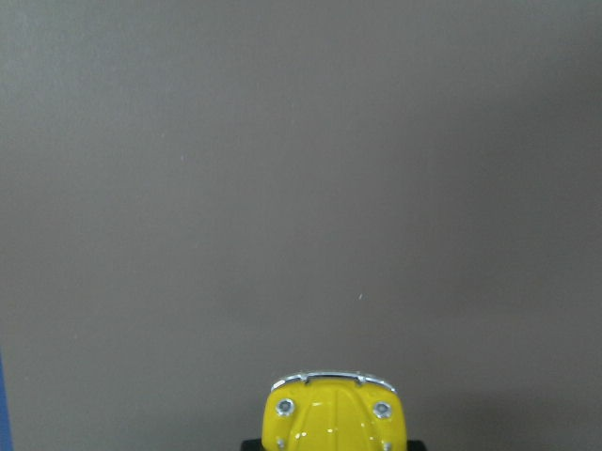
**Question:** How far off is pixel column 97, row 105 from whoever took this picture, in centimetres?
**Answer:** Roughly 27 cm.

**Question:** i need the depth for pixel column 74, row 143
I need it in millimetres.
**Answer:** It's about 270 mm away.

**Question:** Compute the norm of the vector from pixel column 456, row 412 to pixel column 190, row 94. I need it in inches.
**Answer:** I get 10 in.

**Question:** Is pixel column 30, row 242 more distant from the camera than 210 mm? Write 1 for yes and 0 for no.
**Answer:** 1

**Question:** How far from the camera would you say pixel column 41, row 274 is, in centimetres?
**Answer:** I'd say 28 cm.

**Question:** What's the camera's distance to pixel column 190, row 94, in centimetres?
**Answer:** Approximately 26 cm.

